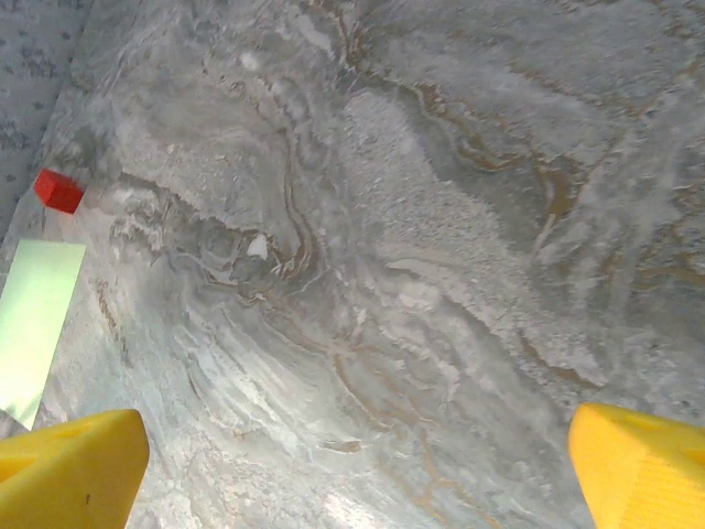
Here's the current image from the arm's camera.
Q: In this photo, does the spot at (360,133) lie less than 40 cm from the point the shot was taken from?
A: yep
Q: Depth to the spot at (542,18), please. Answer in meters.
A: approx. 0.230 m
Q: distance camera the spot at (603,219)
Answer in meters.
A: approx. 0.191 m
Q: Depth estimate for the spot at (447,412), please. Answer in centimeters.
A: approx. 20.8 cm
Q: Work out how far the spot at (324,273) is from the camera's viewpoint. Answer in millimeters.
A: approx. 272 mm
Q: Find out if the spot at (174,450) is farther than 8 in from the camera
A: yep
